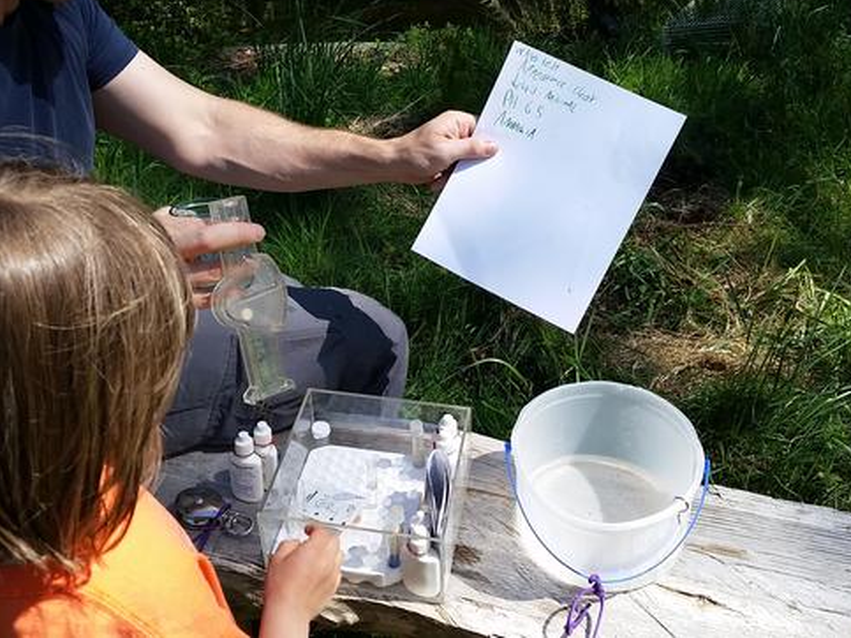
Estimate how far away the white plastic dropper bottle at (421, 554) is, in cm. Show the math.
Edge pixels: (418, 520), (423, 598)
True span ~ 11.2 cm
Span in pixels = sqrt((423 - 418)**2 + (598 - 520)**2) = 78 px
Focal length ~ 990 px
Distance from the camera = focal length * true span / span in pixels = 990 * 11.2 / 78 = 142.2 cm
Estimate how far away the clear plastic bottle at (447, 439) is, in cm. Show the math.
Edge pixels: (456, 419), (451, 462)
True span ~ 6.9 cm
Span in pixels = sqrt((456 - 451)**2 + (462 - 419)**2) = 43 px
Distance from the camera = focal length * true span / span in pixels = 990 * 6.9 / 43 = 158.9 cm
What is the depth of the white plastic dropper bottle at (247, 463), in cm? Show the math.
Edge pixels: (244, 431), (249, 503)
True span ~ 11.4 cm
Span in pixels = sqrt((249 - 244)**2 + (503 - 431)**2) = 72 px
Distance from the camera = focal length * true span / span in pixels = 990 * 11.4 / 72 = 156.8 cm
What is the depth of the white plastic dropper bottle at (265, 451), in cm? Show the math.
Edge pixels: (258, 421), (273, 481)
True span ~ 9.9 cm
Span in pixels = sqrt((273 - 258)**2 + (481 - 421)**2) = 62 px
Distance from the camera = focal length * true span / span in pixels = 990 * 9.9 / 62 = 158.1 cm
